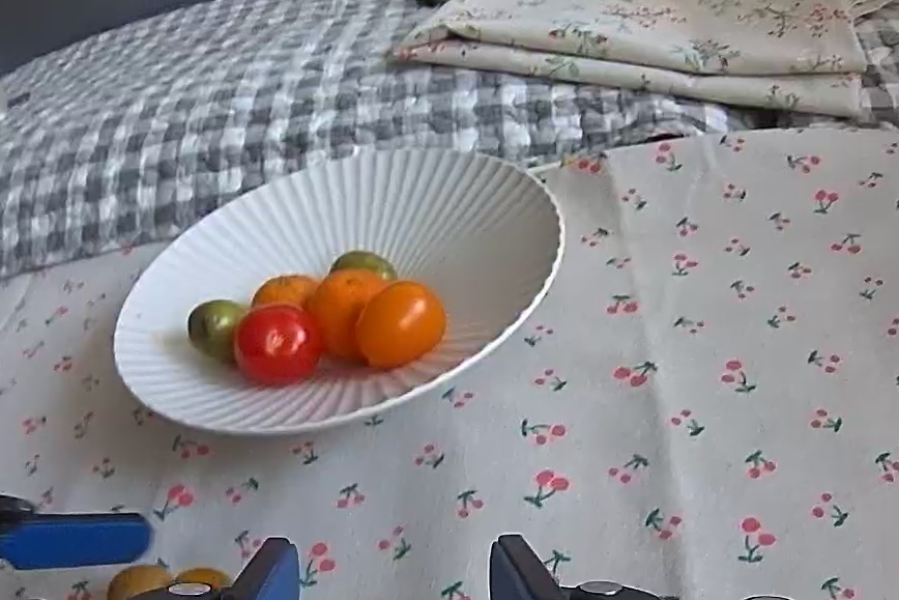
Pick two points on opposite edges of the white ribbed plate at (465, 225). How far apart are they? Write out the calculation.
Physical size ≈ 20.7 cm
Edges: (124, 382), (553, 201)
Size in the image = √((553 − 124)² + (382 − 201)²) = 466 px
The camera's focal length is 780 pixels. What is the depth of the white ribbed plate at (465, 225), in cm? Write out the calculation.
Depth = focal length × physical size ÷ size in the image = 780 × 20.7 ÷ 466 = 34.6 cm
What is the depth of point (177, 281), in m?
0.390
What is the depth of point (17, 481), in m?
0.351
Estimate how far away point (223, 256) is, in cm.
40.5
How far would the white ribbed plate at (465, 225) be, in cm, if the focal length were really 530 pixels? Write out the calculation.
Depth = focal length × physical size ÷ size in the image = 530 × 20.7 ÷ 466 = 23.5 cm
